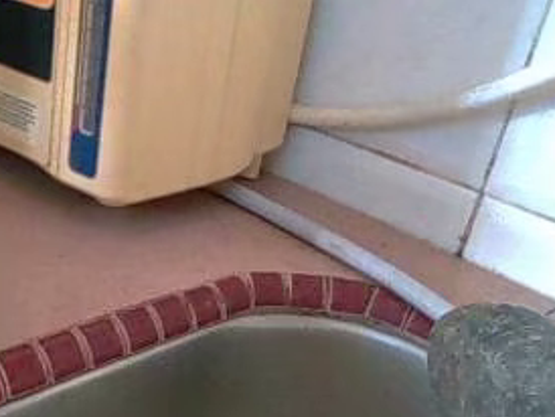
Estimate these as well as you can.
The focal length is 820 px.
Could you check which is nearer to the camera, the spot at pixel (474, 341) or the spot at pixel (205, 393)?
A. the spot at pixel (474, 341)
B. the spot at pixel (205, 393)
Answer: A.
Calculate the distance from the spot at pixel (233, 247) to the spot at pixel (45, 286).
A. 18.1 cm
B. 10.5 cm
Answer: B.
Estimate the camera's range to the spot at pixel (233, 247).
A. 15.3 cm
B. 9.5 cm
C. 39.9 cm
D. 24.7 cm
Answer: C.
